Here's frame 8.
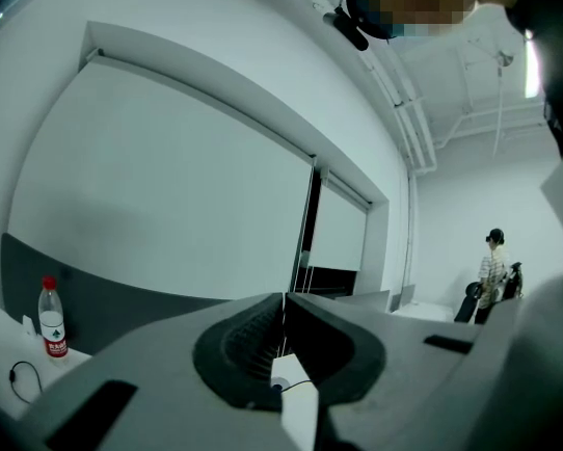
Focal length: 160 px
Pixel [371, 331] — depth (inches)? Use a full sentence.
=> Pixel [371, 331] sits 2 inches from the camera.
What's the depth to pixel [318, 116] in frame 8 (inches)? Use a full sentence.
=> The camera is separated from pixel [318, 116] in frame 8 by 27 inches.
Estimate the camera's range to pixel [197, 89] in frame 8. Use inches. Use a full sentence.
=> The distance from the camera to pixel [197, 89] in frame 8 is 19 inches.
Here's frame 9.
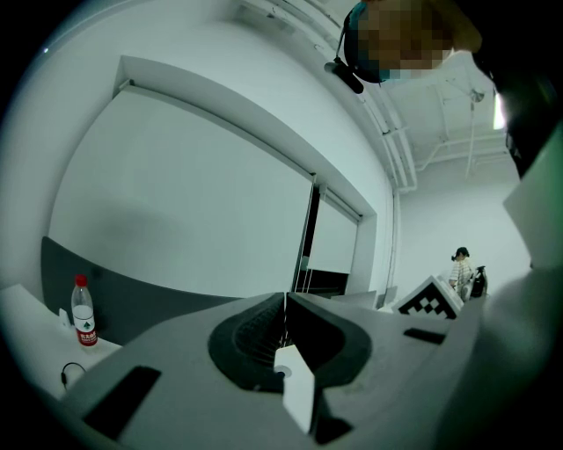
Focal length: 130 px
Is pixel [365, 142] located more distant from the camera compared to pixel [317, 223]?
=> Yes.
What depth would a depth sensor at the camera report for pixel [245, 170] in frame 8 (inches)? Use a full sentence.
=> The distance between the lens and pixel [245, 170] in frame 8 is 24 inches.
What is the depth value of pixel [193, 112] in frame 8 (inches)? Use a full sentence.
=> Along the camera's viewing axis, pixel [193, 112] in frame 8 is 19 inches out.
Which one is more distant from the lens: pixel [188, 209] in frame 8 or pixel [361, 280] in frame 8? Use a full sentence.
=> Between pixel [188, 209] in frame 8 and pixel [361, 280] in frame 8, the one lying at greater depth is pixel [361, 280] in frame 8.
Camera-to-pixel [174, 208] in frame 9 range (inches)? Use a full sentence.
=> Pixel [174, 208] in frame 9 lies at roughly 17 inches from the camera.
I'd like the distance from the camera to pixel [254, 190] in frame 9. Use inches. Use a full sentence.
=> From the lens, pixel [254, 190] in frame 9 is about 24 inches away.
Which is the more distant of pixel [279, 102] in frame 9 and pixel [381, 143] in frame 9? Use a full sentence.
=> Out of pixel [279, 102] in frame 9 and pixel [381, 143] in frame 9, the one further from the camera is pixel [381, 143] in frame 9.
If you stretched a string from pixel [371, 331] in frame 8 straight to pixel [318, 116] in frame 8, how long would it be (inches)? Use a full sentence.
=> The straight-line distance between pixel [371, 331] in frame 8 and pixel [318, 116] in frame 8 is 34 inches.
